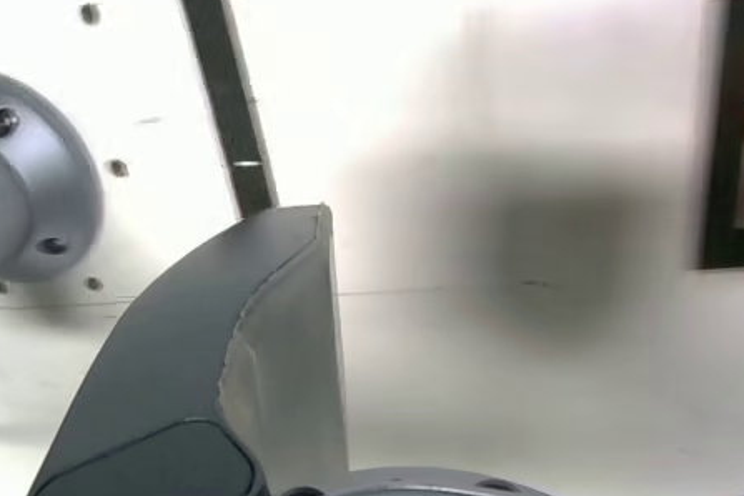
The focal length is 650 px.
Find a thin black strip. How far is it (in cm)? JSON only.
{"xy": [208, 17], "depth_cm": 25.3}
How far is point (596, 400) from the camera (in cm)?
30.7
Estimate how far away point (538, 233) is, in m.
0.27
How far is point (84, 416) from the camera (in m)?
0.08
